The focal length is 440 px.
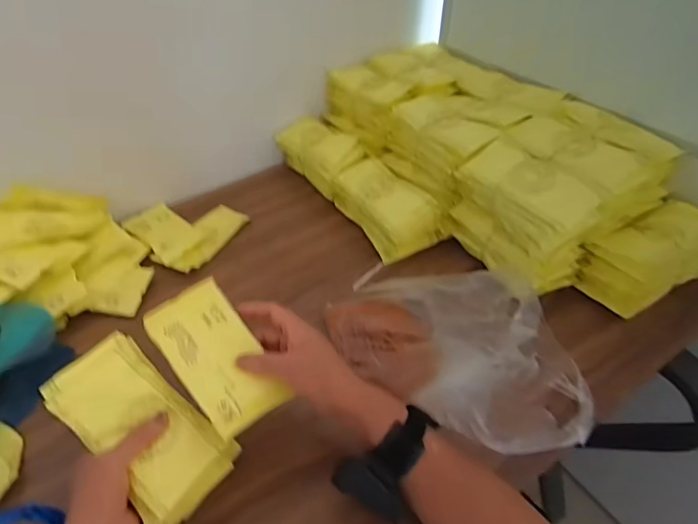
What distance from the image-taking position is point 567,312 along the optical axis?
0.68 metres

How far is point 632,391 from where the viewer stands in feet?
2.38

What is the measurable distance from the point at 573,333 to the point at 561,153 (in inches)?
10.49

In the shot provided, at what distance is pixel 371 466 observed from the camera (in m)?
0.43

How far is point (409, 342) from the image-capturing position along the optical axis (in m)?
0.59

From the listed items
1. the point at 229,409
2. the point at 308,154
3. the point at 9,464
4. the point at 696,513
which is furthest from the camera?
the point at 696,513

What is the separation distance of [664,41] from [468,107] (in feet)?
0.89

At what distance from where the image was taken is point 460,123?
694 mm

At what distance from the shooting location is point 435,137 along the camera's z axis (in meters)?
0.69

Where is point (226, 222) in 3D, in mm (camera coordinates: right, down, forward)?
(-222, -72, 778)

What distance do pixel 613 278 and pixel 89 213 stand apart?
2.666 ft

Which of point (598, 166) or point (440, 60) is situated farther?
point (440, 60)

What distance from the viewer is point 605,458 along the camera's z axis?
1184mm

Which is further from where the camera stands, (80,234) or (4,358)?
(80,234)

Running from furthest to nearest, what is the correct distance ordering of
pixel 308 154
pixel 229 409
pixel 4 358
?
pixel 308 154 → pixel 4 358 → pixel 229 409

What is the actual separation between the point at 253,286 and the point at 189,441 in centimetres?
30.6

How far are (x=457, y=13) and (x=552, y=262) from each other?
1.905 feet

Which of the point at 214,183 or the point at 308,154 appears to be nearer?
the point at 308,154

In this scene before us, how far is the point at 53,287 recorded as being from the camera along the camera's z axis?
0.61 meters

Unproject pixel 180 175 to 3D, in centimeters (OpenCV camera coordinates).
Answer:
(-34.4, -17.6, 87.1)

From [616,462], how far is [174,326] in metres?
1.17

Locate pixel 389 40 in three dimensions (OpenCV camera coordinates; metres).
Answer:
(0.088, -0.488, 0.957)

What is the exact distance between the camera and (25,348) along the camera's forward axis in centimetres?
56.7
